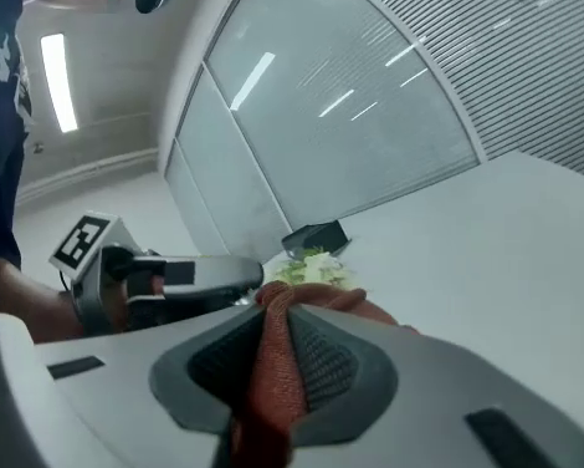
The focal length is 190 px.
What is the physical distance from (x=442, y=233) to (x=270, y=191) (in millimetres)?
1070

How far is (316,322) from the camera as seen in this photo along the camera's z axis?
0.289 ft

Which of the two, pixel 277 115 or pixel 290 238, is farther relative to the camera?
pixel 277 115

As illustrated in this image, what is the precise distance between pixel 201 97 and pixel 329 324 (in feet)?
6.271

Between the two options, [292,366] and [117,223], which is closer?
[292,366]

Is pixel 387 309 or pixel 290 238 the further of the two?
pixel 290 238

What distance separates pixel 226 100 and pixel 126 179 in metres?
2.367

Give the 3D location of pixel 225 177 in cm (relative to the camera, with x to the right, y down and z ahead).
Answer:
(-57.9, -49.0, 152.5)

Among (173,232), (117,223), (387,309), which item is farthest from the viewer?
(173,232)

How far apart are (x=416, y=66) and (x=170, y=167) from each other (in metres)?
2.897

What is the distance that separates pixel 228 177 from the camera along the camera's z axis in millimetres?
1504

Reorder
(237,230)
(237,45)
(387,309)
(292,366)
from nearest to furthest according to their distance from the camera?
(292,366), (387,309), (237,45), (237,230)

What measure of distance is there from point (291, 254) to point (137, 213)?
274.8 cm

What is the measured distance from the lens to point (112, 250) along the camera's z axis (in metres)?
0.107

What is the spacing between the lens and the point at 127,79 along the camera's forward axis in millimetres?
1429

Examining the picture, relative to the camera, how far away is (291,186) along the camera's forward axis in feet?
3.743

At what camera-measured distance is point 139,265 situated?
4.74 inches

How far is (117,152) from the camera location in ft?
6.517

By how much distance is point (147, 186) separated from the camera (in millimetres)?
2423

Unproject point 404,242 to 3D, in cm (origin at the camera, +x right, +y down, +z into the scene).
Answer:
(25.0, 2.2, 39.3)

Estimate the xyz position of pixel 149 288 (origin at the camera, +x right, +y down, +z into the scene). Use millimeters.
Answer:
(-107, 44, 119)

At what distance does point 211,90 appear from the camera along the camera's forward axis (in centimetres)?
118.5

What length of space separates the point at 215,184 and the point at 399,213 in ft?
5.278
